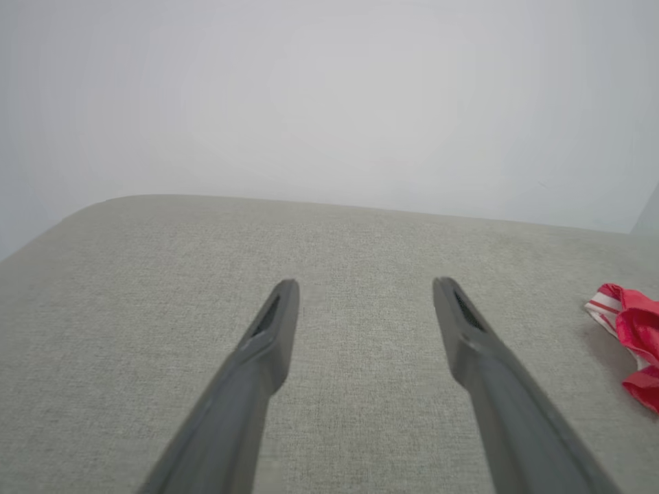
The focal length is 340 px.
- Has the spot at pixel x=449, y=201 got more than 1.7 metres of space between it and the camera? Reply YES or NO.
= NO
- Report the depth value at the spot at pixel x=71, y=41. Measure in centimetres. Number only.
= 54.9
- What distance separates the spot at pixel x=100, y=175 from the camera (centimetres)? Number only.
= 67.7
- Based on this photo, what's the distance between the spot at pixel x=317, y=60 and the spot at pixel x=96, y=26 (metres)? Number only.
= 0.341
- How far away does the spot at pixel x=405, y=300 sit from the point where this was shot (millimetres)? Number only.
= 305
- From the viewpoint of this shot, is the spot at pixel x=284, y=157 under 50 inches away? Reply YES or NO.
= YES
